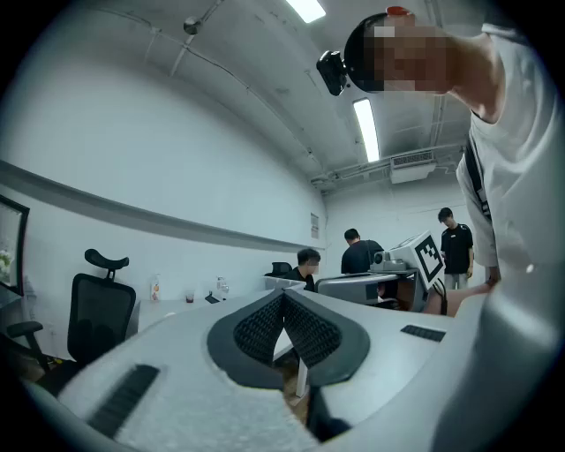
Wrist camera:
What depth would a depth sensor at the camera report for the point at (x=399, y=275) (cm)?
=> 12.9 cm
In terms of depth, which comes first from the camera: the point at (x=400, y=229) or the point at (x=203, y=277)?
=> the point at (x=203, y=277)
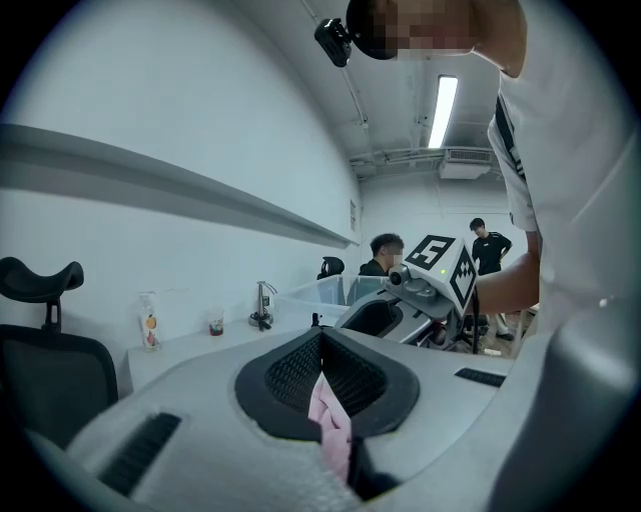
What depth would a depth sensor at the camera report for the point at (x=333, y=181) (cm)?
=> 186.0 cm
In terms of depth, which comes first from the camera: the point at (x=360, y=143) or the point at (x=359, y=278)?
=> the point at (x=359, y=278)
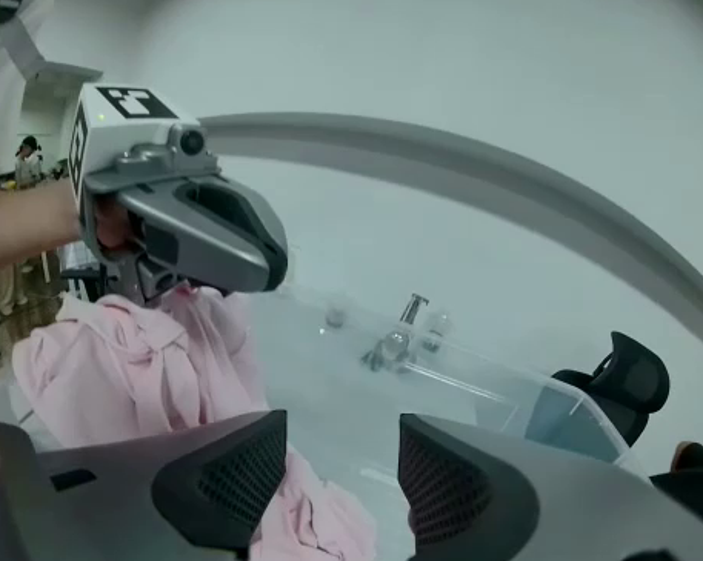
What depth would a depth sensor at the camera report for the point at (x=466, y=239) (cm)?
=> 75.9 cm
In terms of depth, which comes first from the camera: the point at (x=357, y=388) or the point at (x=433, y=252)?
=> the point at (x=357, y=388)
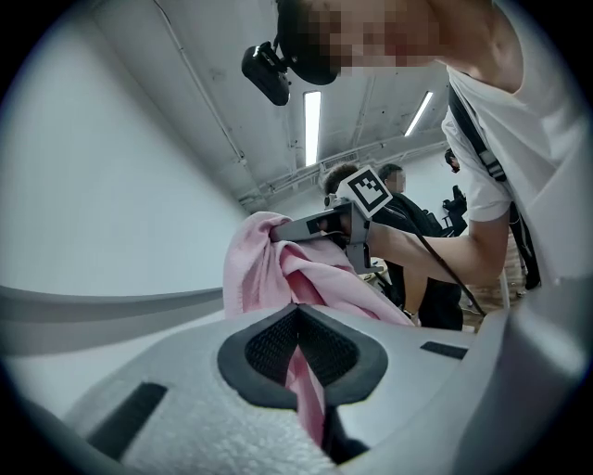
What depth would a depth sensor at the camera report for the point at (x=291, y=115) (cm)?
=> 176.3 cm
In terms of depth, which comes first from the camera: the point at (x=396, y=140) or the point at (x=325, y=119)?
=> the point at (x=325, y=119)
